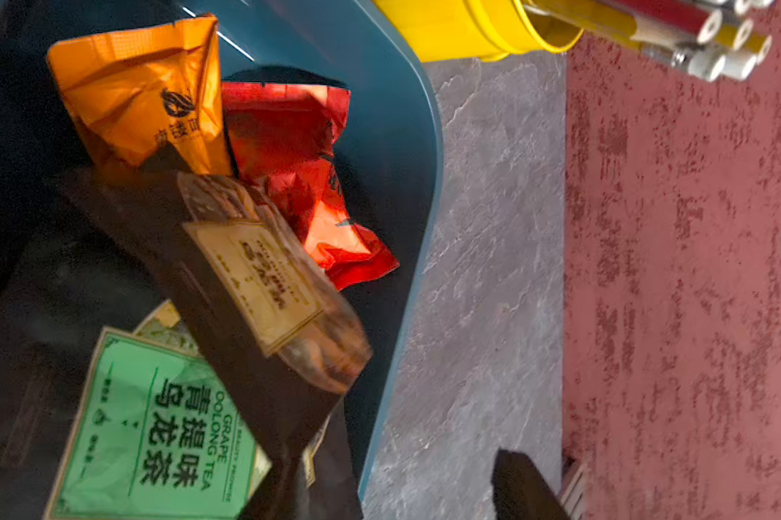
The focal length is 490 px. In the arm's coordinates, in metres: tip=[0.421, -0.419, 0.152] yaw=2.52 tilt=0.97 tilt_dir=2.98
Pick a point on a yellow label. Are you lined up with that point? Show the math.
Yellow label: pixel (253, 265)
Going straight down, the gripper lands at: (234, 394)
Gap right in the picture ≈ 0.007 m
Gap up in the picture ≈ 0.031 m
Picture right, in the arm's axes = (cos(yaw), sin(yaw)) = (cos(2.52), sin(2.52)) = (-0.813, 0.582)
Picture up, in the arm's axes = (-sin(yaw), cos(yaw)) = (-0.582, -0.813)
Move = gap right × picture right + gap up × picture up = 0.007 × (-0.813, 0.582) + 0.031 × (-0.582, -0.813) = (-0.024, -0.021) m
Target = tip + move = (0.421, -0.419) + (-0.024, -0.021) = (0.397, -0.440) m
Distance to move = √((-0.024)² + (-0.021)²) = 0.032 m
Lined up (within 0.02 m)? 0.032 ≥ 0.02, so no
